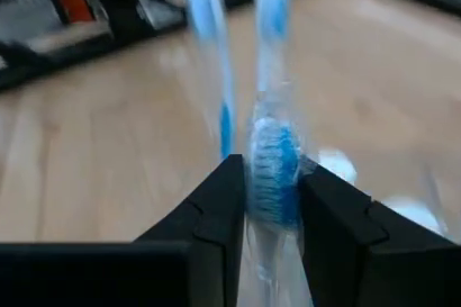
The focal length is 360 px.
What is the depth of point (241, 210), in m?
0.08
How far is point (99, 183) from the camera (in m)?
0.33
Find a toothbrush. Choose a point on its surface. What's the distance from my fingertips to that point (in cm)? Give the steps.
Where the fingertips would meet: pixel (265, 167), depth ≈ 10.9 cm
Toothbrush: pixel (274, 147), depth ≈ 9.8 cm
Ahead = object depth − fingertip depth = 9.8 − 10.9 = -1.1 cm
Right of the fingertips ≈ 0.2 cm
Down from the fingertips ≈ -0.7 cm
Distance = √(ahead² + right² + down²) = √((-1.1)² + 0.2² + (-0.7)²) = 1.3 cm
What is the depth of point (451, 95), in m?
0.33
